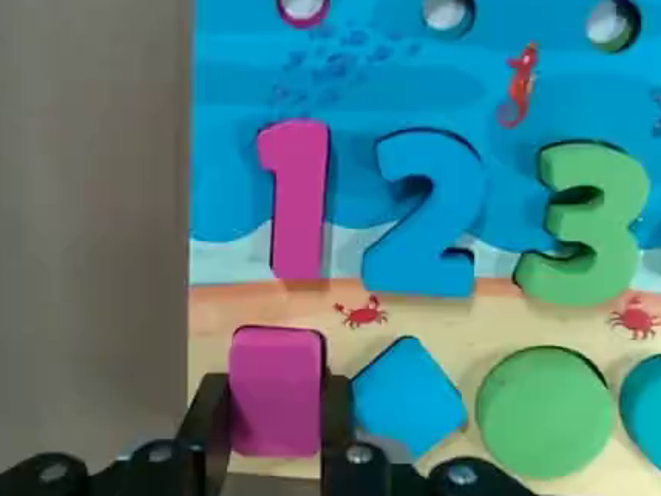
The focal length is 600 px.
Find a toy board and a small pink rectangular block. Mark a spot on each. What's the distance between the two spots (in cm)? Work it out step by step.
Toy board: pixel (498, 68), depth ≈ 13.1 cm
Small pink rectangular block: pixel (274, 362), depth ≈ 14.2 cm
Gap in the image plane ≈ 8.3 cm
Depth gap = 14.2 - 13.1 = 1.1 cm
Total distance = √(gap in the image plane² + depth gap²) = √(8.3² + 1.1²) = 8.4 cm
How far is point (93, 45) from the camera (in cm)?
14.0
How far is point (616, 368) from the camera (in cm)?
14.9
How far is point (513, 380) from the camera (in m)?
0.146
